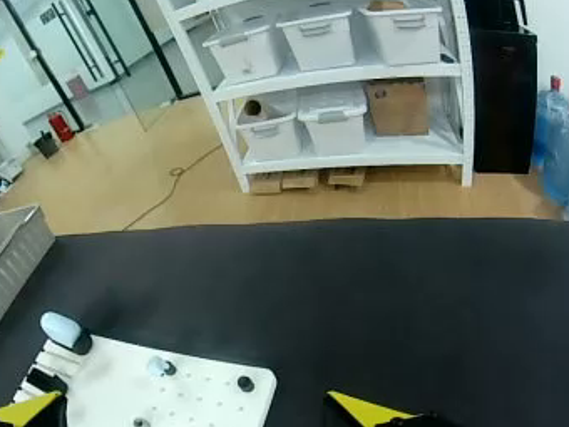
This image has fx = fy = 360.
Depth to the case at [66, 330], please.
30.1 centimetres
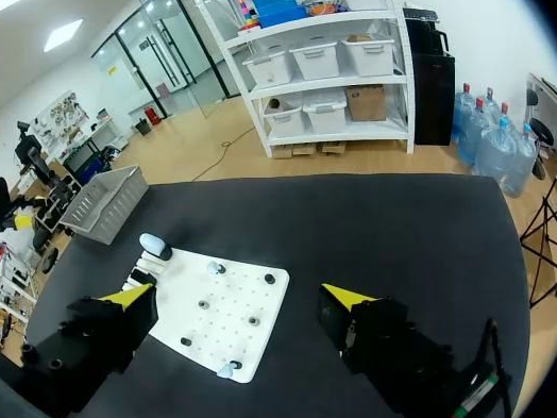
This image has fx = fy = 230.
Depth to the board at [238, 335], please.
24.6 centimetres
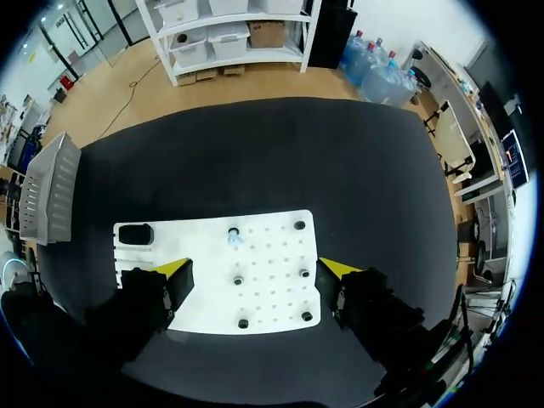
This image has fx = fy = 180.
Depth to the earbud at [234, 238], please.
20.6 centimetres
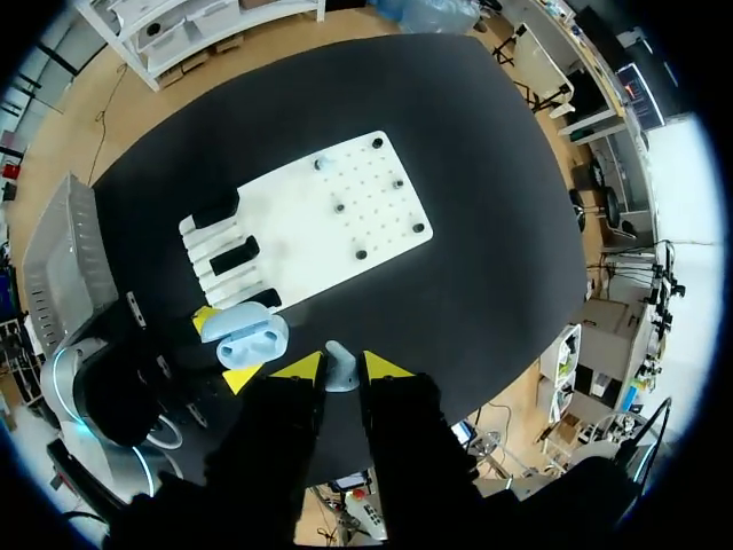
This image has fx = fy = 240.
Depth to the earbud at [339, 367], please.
10.0 centimetres
